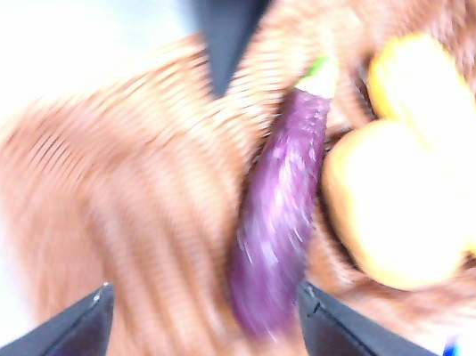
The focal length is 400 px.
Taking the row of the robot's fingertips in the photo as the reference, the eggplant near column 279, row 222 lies above it.
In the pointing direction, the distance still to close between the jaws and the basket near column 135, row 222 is 100mm.
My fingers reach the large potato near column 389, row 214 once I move 91mm right, 1mm up and 74mm forward.
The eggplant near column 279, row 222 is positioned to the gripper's right.
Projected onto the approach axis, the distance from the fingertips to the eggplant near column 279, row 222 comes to 78mm.
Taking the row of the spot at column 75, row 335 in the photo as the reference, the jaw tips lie above it.
